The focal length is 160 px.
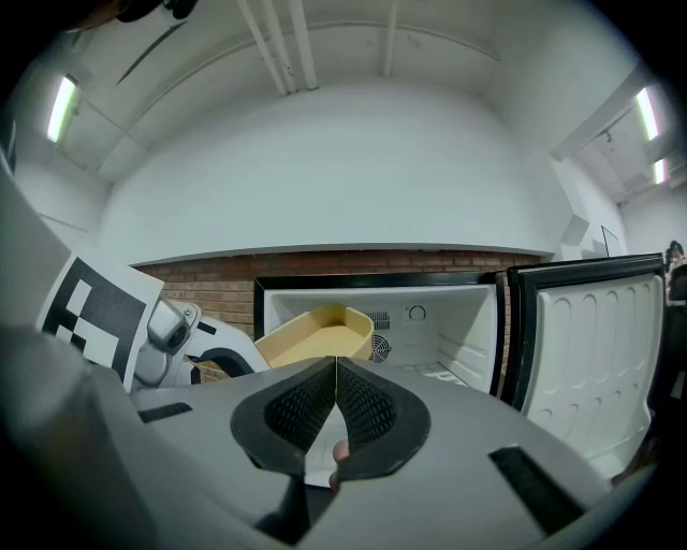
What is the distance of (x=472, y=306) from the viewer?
0.836 feet

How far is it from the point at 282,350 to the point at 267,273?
68.5cm

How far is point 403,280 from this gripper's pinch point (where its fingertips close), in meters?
0.16

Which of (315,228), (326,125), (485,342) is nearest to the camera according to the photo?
(485,342)

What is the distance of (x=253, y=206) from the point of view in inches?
28.08

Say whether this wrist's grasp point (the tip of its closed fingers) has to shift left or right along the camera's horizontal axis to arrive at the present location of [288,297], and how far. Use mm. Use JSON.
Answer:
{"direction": "left", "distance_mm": 82}

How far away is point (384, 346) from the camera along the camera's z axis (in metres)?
0.41

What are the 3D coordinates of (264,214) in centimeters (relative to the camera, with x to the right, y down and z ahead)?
(-37.6, -29.6, 70.3)

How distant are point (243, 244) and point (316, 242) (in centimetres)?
35.9

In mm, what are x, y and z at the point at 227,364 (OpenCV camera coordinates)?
(-110, 84, 123)

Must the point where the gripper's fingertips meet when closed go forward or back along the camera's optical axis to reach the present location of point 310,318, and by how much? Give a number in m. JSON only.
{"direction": "forward", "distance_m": 0.144}

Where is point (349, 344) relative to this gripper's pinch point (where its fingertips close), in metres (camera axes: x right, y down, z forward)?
(0.016, 0.046, 0.119)

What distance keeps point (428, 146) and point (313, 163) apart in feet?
2.17

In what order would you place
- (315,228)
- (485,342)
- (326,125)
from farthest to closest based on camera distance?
(326,125), (315,228), (485,342)

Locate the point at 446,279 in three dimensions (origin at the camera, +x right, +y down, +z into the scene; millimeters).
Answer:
(156, 6, 222)

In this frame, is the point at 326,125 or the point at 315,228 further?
the point at 326,125

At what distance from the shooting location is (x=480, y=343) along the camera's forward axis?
22.7 centimetres

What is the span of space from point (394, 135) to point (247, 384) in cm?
113.7

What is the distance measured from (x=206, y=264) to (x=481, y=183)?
66.91 inches

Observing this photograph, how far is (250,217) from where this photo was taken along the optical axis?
2.316 feet

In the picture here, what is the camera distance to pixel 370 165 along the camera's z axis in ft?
2.33

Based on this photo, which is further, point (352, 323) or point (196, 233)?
point (196, 233)

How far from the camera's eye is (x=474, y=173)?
688 mm

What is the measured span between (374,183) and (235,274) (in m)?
0.87

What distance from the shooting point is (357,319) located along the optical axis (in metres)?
0.24

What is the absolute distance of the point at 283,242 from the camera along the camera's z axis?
0.68m

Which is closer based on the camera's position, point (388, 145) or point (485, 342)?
point (485, 342)
